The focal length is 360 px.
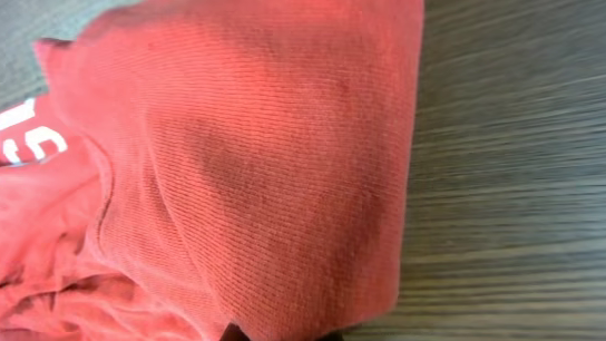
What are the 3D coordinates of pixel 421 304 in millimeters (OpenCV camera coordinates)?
(54, 61, 165)

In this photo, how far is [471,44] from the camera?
12.8 cm

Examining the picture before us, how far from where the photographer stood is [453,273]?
155mm

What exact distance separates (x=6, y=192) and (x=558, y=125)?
27.8 centimetres

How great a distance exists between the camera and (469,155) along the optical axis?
13.9 centimetres

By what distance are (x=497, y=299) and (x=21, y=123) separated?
10.01 inches

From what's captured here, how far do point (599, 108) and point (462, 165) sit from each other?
45 mm

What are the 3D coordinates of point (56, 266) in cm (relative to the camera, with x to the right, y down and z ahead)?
(-14.5, 5.7, 20.3)

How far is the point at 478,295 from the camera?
0.155 metres

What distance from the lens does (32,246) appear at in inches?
8.25

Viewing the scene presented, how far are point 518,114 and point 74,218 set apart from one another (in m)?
0.219

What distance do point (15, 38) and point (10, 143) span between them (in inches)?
2.30

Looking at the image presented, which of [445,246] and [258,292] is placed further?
[445,246]

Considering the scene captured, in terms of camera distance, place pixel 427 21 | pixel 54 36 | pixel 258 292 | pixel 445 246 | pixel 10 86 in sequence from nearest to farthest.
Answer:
pixel 258 292 → pixel 427 21 → pixel 445 246 → pixel 54 36 → pixel 10 86

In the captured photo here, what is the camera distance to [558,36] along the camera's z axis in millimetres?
120

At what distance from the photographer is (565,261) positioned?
0.140 metres

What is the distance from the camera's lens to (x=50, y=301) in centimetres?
20.6

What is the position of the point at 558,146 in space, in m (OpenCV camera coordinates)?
(0.089, -0.008, 0.130)

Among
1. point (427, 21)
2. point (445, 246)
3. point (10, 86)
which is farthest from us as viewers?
point (10, 86)

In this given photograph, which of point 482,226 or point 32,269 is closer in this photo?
point 482,226

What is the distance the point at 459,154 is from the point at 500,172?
16 mm

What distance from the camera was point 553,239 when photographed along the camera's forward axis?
0.139 meters

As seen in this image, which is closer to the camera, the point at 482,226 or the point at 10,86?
the point at 482,226
